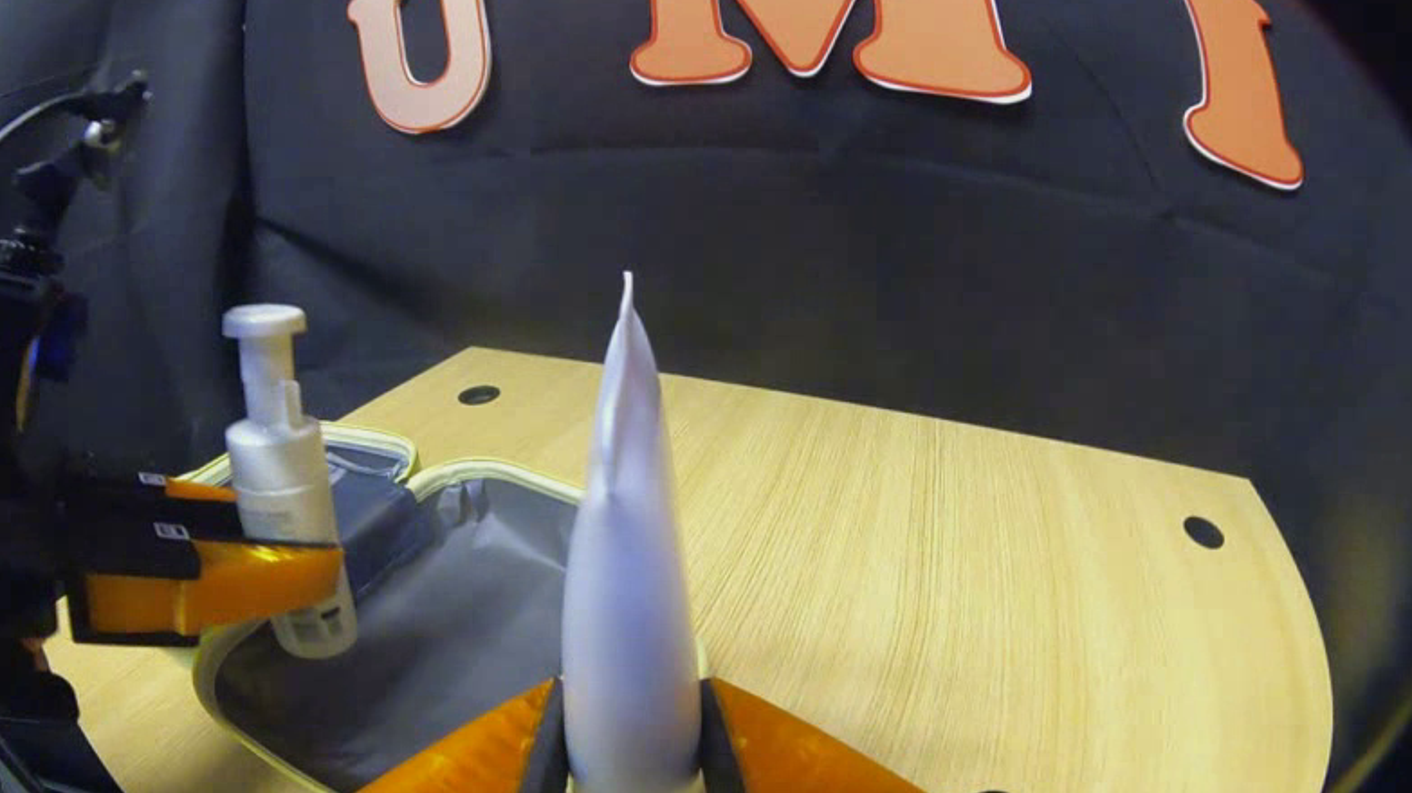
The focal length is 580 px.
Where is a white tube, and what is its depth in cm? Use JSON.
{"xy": [628, 653], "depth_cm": 11.0}
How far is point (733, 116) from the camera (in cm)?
44.6
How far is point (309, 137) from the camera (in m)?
0.687
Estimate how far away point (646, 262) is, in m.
0.598
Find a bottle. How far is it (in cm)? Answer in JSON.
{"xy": [276, 451], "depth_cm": 20.3}
